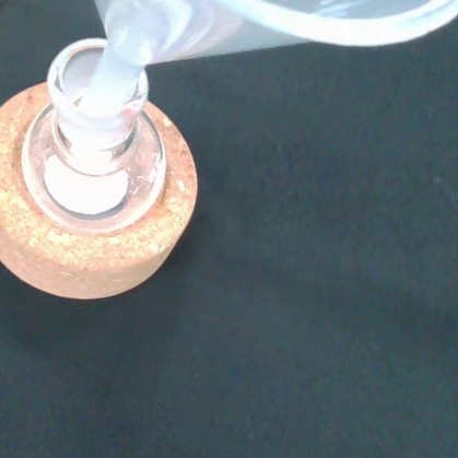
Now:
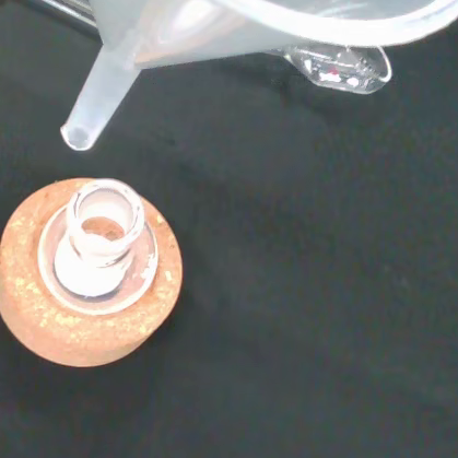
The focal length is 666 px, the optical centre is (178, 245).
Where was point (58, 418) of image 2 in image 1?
[61, 356]
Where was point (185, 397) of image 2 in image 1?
[209, 329]
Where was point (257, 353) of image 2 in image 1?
[290, 277]
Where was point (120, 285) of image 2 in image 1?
[124, 201]
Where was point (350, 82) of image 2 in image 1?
out of view
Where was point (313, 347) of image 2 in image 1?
[355, 268]
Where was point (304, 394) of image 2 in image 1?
[348, 321]
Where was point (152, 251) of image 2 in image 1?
[159, 155]
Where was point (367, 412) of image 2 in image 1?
[424, 339]
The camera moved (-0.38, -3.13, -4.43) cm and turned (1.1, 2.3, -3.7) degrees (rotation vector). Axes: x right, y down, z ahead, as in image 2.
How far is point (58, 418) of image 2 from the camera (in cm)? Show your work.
Match in image 1: (61, 356)
Lens distortion: small
With the camera's turn undone = (61, 356) rotated by (-1.1, -2.3, 3.7) degrees = (25, 361)
Disparity in y = 361 - 418 = -57 px
Pixels from centre = 361 - 245 = 116 px
Depth = (focal length * move down - pixels from centre * move ahead) / disparity = (666 * (-3.13) - 116 * (-4.43)) / (-57) = (-2084.58 - (-513.88)) / (-57) = -1570.7 / (-57) = 27.6 cm
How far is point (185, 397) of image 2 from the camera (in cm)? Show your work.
Match in image 1: (209, 329)
Lens distortion: small
With the camera's turn undone = (209, 329) rotated by (-1.1, -2.3, 3.7) degrees = (176, 343)
Disparity in y = 343 - 397 = -54 px
Pixels from centre = 343 - 245 = 98 px
Depth = (focal length * move down - pixels from centre * move ahead) / disparity = (666 * (-3.13) - 98 * (-4.43)) / (-54) = (-2084.58 - (-434.14)) / (-54) = -1650.44 / (-54) = 30.6 cm
